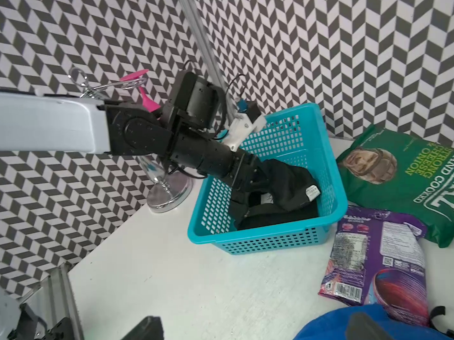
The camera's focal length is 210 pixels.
Q1. How far forward until the jaws are level with the purple packet?
A1. 16.7 cm

Q2. Where's the purple packet relative to the claw, left or right?
A2. right

